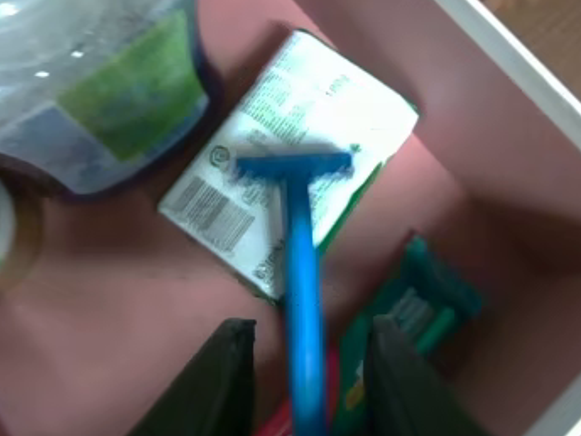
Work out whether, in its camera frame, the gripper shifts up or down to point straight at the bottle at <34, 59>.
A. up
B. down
A
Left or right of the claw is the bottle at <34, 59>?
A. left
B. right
A
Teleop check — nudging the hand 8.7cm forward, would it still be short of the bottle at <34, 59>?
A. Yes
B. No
B
